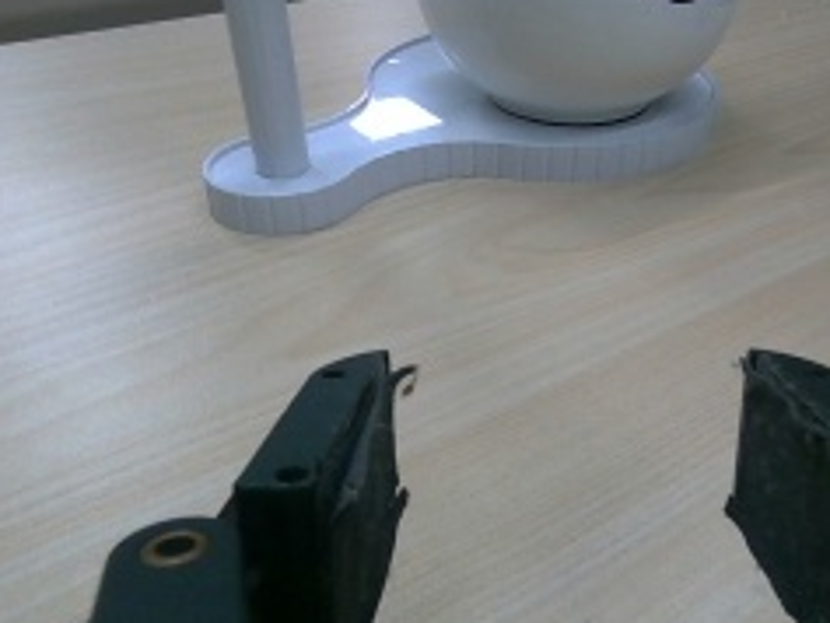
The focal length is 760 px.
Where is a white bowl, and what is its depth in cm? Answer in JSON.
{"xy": [555, 29], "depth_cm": 27.3}
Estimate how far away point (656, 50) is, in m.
0.280
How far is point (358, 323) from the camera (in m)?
0.229
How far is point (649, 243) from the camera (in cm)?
27.2
